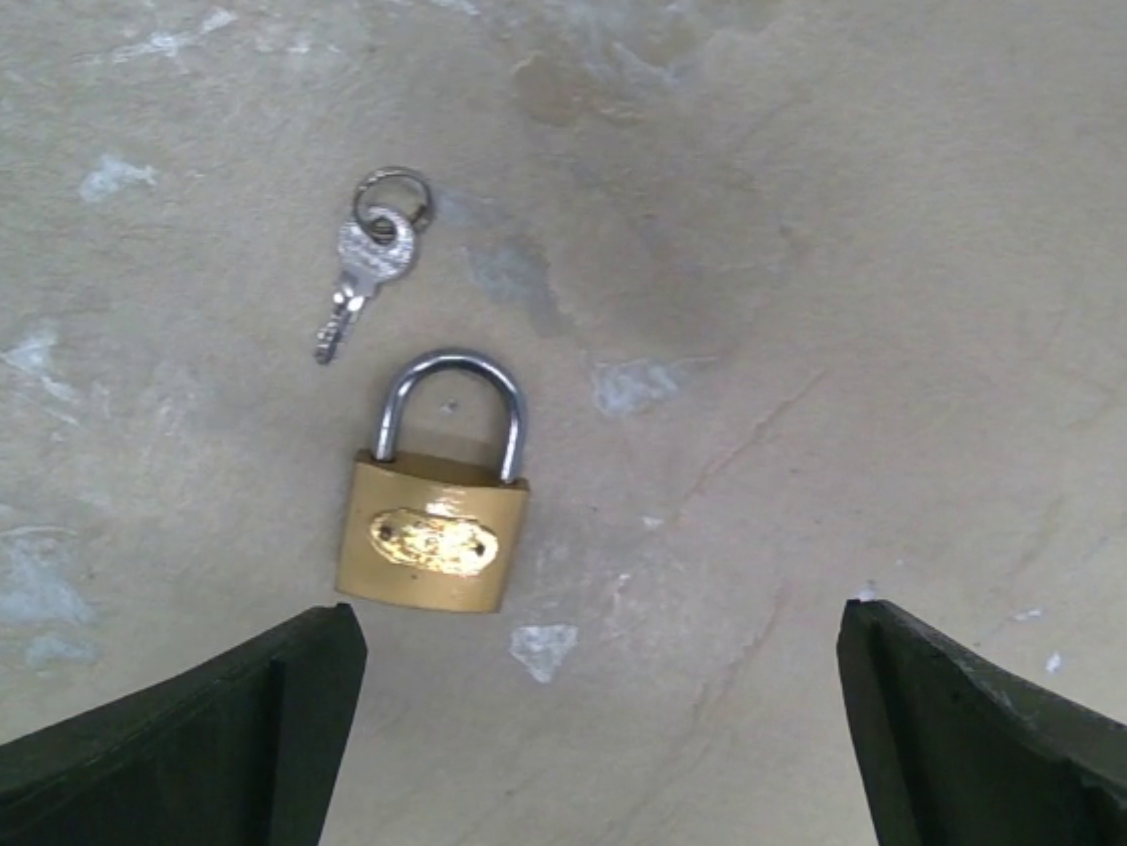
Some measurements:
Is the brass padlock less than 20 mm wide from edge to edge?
No
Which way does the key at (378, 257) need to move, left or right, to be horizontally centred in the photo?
Right
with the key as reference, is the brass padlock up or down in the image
Down
